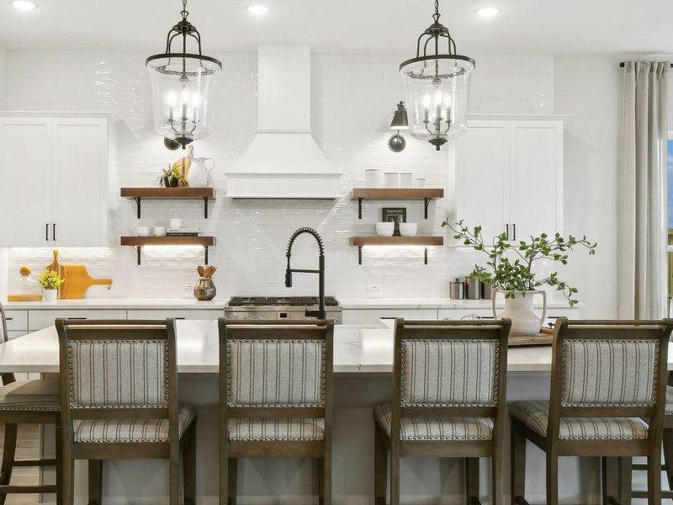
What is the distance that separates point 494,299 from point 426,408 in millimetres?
891

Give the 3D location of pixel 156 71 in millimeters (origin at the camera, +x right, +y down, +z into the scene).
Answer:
(-700, -703, 2379)

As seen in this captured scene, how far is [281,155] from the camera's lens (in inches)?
190

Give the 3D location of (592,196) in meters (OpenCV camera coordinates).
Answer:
(2.21, -0.48, 5.37)

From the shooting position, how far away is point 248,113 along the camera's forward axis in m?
5.21

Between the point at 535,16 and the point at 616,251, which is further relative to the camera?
the point at 616,251

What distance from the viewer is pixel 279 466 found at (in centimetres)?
261

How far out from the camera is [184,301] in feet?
15.8

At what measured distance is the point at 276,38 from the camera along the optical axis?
16.0 feet

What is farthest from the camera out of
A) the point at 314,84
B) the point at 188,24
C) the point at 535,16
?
the point at 314,84

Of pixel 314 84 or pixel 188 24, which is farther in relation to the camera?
pixel 314 84

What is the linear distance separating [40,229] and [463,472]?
148 inches

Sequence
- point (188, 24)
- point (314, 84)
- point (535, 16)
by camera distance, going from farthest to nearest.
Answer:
point (314, 84), point (535, 16), point (188, 24)

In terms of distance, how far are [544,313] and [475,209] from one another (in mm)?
2228

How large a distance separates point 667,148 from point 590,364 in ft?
12.8

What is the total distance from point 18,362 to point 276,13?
3058mm

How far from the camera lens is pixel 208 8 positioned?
4233mm

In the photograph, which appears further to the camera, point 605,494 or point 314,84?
point 314,84

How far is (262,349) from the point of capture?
213 centimetres

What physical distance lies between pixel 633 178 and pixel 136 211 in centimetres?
417

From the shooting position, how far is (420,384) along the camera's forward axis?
2.17m

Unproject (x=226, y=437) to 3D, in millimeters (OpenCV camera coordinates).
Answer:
(-386, 649, 2161)

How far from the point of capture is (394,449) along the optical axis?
2.20 m
